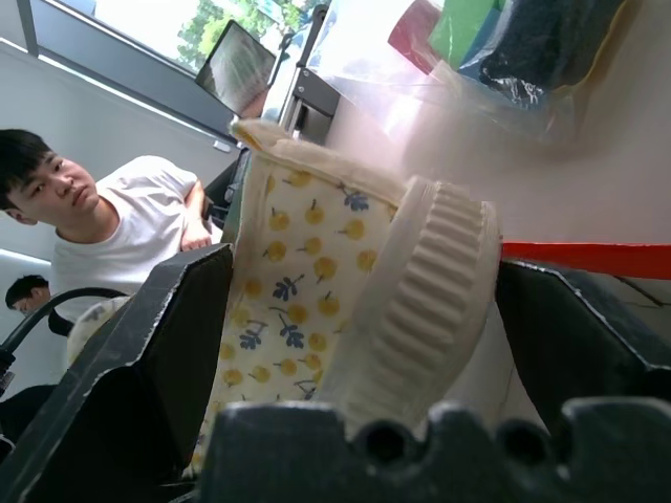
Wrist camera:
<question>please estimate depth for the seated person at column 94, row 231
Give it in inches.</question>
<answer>39.3 in</answer>
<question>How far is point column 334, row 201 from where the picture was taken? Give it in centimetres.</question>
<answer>10.3 cm</answer>
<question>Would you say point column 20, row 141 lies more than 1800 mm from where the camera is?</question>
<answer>No</answer>
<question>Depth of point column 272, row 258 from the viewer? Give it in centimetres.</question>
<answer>10.7 cm</answer>
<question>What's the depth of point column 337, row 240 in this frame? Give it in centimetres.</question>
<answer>10.4 cm</answer>
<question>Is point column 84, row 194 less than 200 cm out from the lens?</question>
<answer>Yes</answer>
